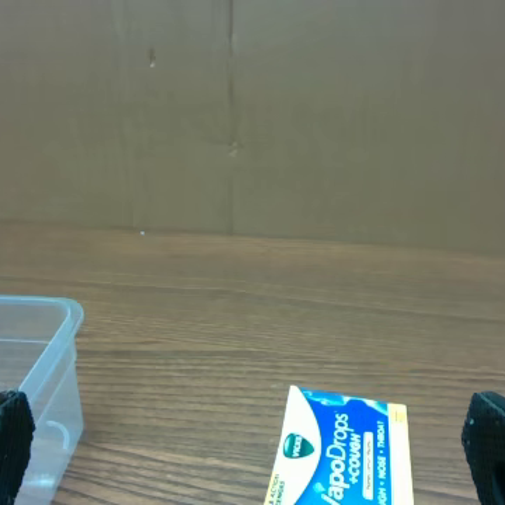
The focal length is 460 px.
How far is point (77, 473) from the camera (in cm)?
29.6
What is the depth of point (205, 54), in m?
0.550
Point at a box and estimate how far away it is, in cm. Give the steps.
Pixel: (344, 453)
Opposite edges: (279, 445), (407, 445)
Span in pixels = 407 − 279 = 128 px
Actual span ≈ 7.9 cm
Distance from the camera = focal length × actual span / span in pixels = 460 × 7.9 / 128 = 28.4 cm
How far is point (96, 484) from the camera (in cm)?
28.9
